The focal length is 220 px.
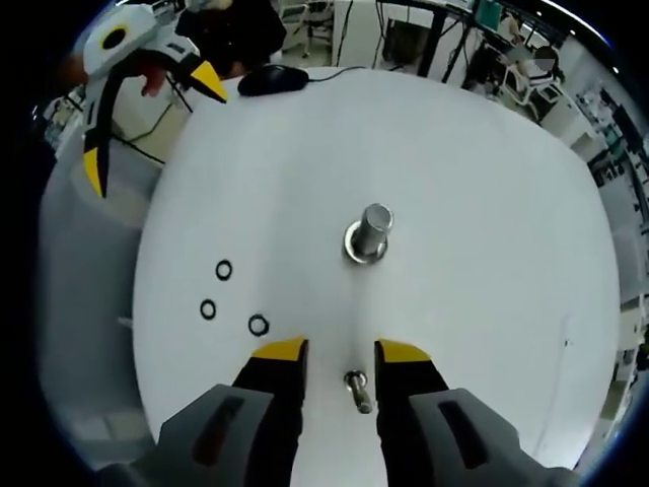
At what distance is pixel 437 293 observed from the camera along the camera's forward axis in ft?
0.575

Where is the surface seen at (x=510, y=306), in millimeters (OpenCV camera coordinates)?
(195, 65, 169)

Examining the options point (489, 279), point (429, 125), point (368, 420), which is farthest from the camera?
point (429, 125)

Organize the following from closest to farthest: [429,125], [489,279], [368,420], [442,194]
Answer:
[368,420] < [489,279] < [442,194] < [429,125]

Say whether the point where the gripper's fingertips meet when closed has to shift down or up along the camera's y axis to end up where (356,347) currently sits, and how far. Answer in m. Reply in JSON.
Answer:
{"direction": "down", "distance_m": 0.020}

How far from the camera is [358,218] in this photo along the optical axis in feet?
0.639

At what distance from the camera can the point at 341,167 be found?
0.212 meters

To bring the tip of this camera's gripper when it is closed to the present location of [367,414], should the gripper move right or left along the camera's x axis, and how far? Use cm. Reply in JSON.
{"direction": "right", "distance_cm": 2.6}

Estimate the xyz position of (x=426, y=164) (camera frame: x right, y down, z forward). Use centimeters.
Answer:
(10.7, -9.4, 21.7)

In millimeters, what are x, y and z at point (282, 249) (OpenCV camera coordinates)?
(-44, 1, 186)

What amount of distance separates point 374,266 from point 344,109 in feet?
0.683

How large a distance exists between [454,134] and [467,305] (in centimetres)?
22.8

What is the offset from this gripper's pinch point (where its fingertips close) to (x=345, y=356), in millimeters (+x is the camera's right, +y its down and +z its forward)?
(6, 27, 34)

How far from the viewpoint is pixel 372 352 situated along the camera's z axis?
16.1 centimetres

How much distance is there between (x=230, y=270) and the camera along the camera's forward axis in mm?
179

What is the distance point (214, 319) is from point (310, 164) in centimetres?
17.9

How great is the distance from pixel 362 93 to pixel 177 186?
11.06 inches

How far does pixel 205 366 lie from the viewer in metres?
0.152

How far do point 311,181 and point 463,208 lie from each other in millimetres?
166

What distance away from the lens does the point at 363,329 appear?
6.56 inches

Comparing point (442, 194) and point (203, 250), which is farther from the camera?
point (442, 194)

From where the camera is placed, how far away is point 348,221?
19.4 cm

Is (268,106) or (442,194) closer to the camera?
(442,194)

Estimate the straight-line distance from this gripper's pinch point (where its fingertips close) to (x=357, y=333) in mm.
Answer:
44

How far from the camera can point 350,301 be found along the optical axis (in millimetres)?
173

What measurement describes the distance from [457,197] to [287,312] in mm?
210

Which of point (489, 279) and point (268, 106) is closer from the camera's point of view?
point (489, 279)
